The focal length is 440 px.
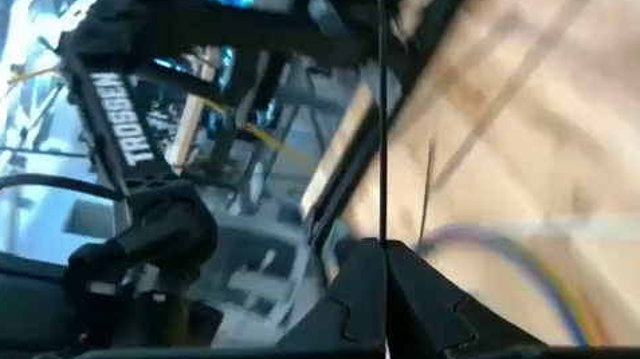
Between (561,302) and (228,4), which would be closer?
(561,302)

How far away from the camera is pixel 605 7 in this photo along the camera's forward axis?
37.4cm

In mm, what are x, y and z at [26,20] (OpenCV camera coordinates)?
(-2586, -1406, 4027)

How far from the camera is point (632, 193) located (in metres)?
0.311

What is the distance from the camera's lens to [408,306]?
79 mm

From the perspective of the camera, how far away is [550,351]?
35mm

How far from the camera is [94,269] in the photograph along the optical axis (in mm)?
298

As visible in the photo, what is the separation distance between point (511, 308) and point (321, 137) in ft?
10.093

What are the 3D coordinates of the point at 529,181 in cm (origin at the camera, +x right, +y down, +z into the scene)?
(20.5, 0.2, 40.8)

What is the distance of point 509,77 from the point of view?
18.47 inches

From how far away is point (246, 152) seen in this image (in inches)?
137.33

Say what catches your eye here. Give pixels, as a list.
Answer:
- thin black strip (383, 168)

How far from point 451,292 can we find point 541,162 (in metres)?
0.381

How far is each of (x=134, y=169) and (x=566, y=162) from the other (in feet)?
1.202

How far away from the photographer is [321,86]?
10.074ft

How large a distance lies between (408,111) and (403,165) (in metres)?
0.086

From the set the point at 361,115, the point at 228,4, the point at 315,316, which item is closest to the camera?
the point at 315,316

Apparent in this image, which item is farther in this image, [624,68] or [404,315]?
[624,68]
